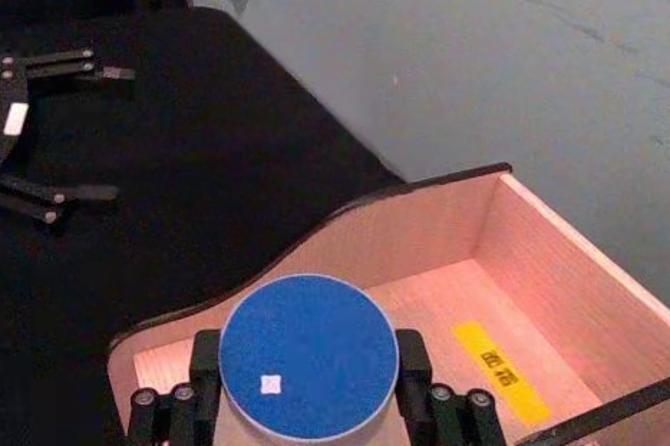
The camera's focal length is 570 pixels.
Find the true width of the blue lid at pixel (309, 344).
about 46 mm
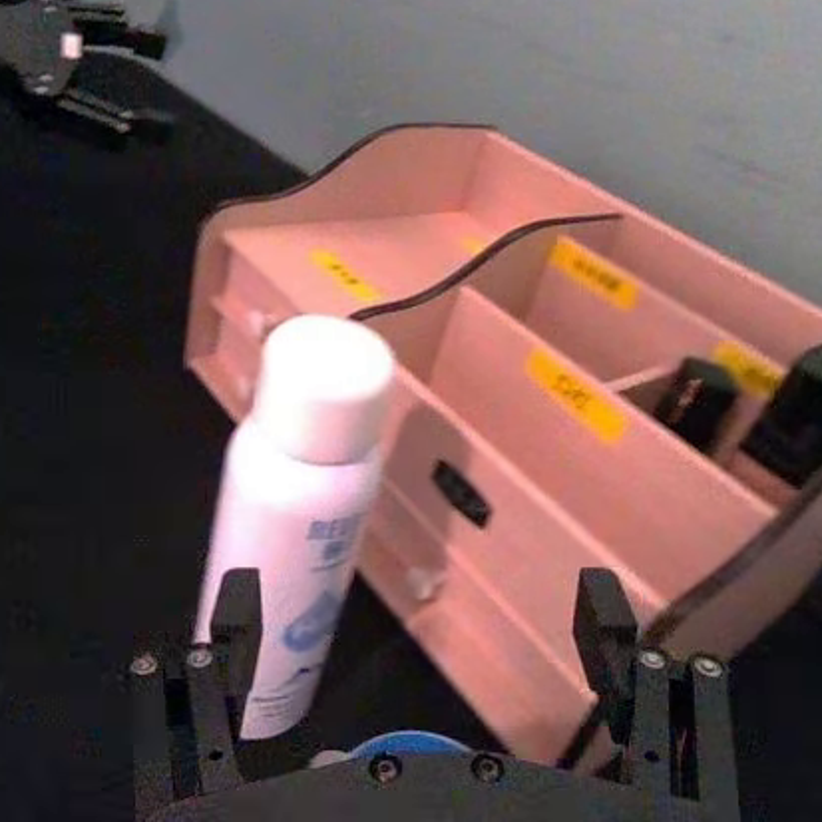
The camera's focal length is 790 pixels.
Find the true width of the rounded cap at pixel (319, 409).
about 33 mm
